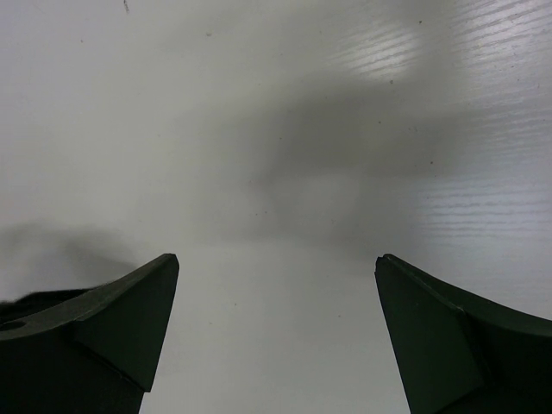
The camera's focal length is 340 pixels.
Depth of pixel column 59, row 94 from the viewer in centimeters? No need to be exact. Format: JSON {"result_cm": 25}
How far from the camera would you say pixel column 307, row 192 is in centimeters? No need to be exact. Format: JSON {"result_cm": 21}
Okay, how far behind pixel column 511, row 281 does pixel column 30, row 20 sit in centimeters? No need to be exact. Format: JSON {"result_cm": 4}
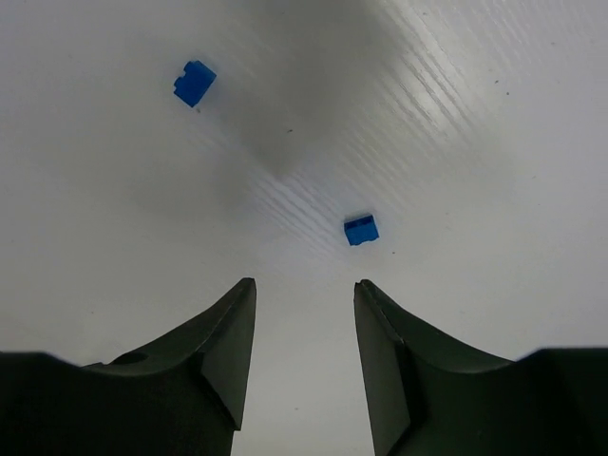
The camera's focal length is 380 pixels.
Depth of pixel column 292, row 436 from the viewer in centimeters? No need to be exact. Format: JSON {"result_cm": 31}
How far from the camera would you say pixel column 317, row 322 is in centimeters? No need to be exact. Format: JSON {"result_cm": 23}
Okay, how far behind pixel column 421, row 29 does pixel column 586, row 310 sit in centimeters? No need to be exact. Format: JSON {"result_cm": 8}
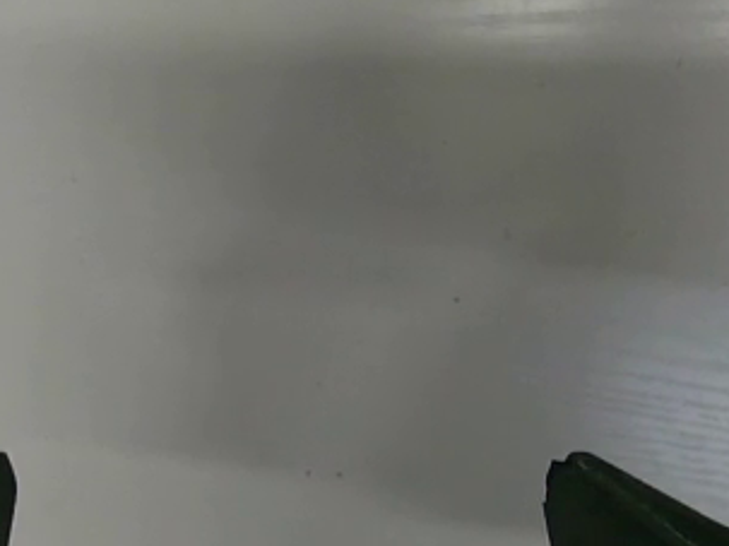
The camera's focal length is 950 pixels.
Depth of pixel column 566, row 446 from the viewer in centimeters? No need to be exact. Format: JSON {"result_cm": 20}
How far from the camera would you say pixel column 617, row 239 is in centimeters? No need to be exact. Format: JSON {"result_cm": 18}
